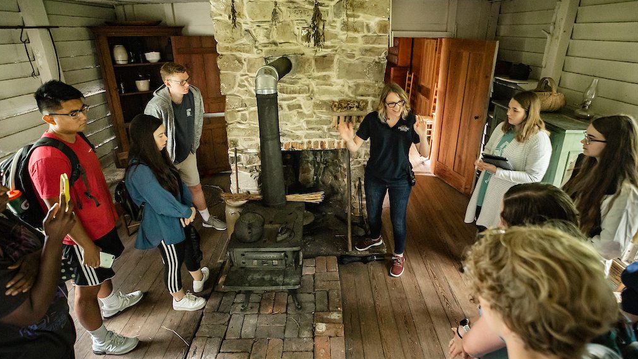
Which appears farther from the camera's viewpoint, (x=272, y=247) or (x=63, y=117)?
(x=272, y=247)

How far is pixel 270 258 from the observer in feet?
8.24

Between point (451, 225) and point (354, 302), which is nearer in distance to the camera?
point (354, 302)

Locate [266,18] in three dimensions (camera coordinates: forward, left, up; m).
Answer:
(3.11, 0.49, 1.49)

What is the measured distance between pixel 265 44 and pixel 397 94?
4.68 ft

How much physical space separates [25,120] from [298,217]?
112 inches

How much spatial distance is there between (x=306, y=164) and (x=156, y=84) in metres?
2.55

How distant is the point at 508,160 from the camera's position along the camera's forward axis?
2.55 metres

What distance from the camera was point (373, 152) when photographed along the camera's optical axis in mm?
2845

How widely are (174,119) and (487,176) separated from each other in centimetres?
273

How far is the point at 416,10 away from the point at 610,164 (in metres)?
3.20

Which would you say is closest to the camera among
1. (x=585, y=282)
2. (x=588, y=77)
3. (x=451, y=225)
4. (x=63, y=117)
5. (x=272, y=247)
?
(x=585, y=282)

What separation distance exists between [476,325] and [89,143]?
2264mm

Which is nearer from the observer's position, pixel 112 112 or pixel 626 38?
pixel 626 38

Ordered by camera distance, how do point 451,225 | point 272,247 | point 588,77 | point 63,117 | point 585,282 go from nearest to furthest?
point 585,282
point 63,117
point 272,247
point 588,77
point 451,225

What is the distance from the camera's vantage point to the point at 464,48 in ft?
13.5

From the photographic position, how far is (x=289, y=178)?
392cm

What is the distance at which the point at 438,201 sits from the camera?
436 centimetres

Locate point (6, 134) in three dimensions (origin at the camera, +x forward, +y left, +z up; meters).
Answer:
(2.95, 2.80, 0.40)

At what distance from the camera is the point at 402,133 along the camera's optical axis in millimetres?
2709

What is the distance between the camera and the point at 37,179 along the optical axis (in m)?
1.70

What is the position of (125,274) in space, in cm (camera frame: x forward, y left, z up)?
(306, 175, -86)

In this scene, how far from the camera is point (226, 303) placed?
272 cm
